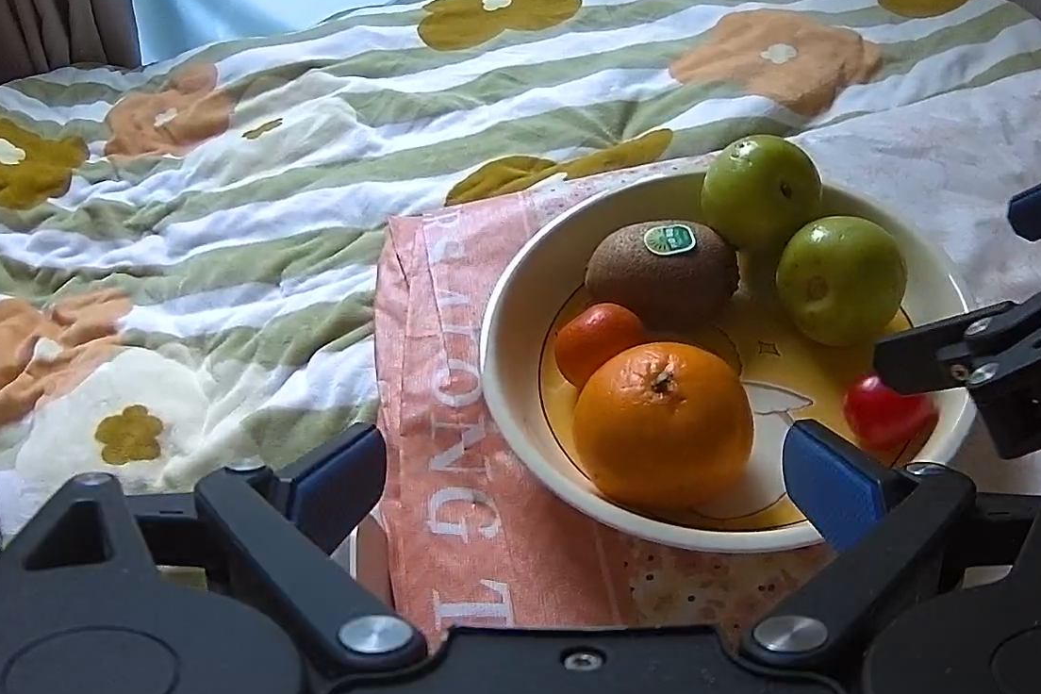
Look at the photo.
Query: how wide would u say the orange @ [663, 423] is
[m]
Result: 0.058 meters
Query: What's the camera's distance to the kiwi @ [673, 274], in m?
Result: 0.283 meters
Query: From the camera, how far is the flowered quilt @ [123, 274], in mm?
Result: 727 millimeters
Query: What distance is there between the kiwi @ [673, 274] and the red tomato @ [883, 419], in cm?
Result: 10.2 centimeters
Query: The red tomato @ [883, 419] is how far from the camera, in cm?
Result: 23.0 centimeters
